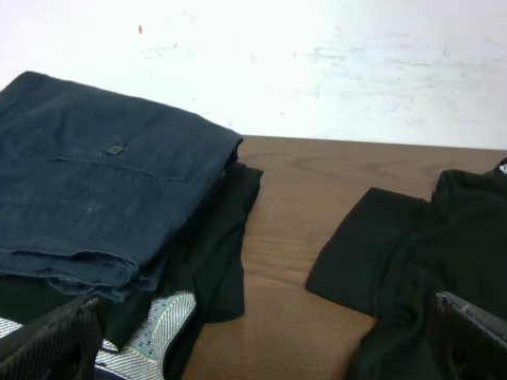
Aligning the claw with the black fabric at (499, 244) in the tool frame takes 26 cm right and 15 cm down.
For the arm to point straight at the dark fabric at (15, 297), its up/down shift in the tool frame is 9 cm down.
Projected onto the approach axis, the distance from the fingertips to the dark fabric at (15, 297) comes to 10 cm.
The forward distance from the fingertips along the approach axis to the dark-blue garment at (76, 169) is 18 cm.
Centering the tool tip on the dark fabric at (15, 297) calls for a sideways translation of 17 cm left.
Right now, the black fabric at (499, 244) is 38 cm from the gripper tips.
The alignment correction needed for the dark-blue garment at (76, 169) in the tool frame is 15 cm left and 3 cm down.
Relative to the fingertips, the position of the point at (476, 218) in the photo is higher.
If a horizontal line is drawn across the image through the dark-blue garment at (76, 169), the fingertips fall below it.
